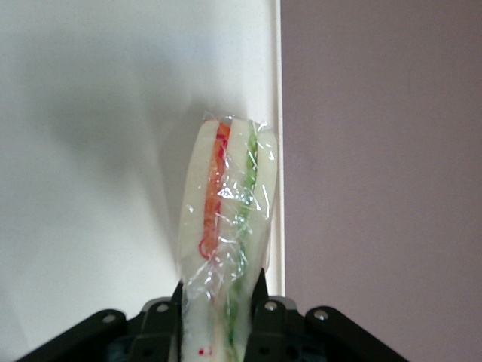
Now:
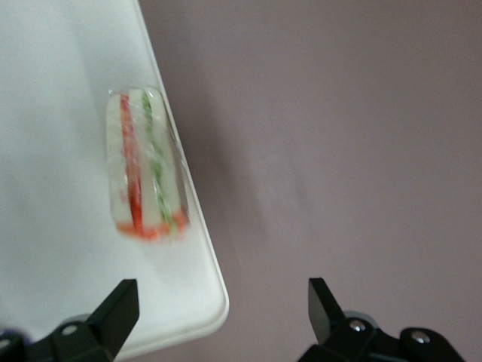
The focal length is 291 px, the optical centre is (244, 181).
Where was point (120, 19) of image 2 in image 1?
[248, 50]
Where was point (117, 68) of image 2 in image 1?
[230, 106]
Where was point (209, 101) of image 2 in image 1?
[322, 166]
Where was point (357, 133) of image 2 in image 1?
[462, 230]
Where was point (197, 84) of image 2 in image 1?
[315, 144]
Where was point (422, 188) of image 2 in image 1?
out of view
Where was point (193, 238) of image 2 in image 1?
hidden
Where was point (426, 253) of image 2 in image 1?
out of view
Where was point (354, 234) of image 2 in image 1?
[426, 329]
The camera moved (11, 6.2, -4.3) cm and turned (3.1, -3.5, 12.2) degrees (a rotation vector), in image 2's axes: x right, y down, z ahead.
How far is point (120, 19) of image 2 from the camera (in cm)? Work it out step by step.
Match in image 1: (248, 50)
Lens distortion: small
With the camera's turn undone = (248, 50) rotated by (-3.1, 3.5, -12.2) degrees = (240, 69)
Shift in x = 240 - 120 = 120 px
Pixels from centre = 240 - 244 = -4 px
Depth = (focal length * move right - pixels from centre * move ahead) / shift = (291 * 11 - (-4) * (-4.3)) / 120 = (3201 - 17.2) / 120 = 3183.8 / 120 = 26.5 cm
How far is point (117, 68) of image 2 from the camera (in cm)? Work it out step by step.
Match in image 1: (230, 106)
Lens distortion: small
With the camera's turn undone = (230, 106) rotated by (-3.1, 3.5, -12.2) degrees = (234, 125)
Shift in x = 234 - 117 = 117 px
Pixels from centre = 234 - 244 = -10 px
Depth = (focal length * move right - pixels from centre * move ahead) / shift = (291 * 11 - (-10) * (-4.3)) / 117 = (3201 - 43) / 117 = 3158 / 117 = 27.0 cm
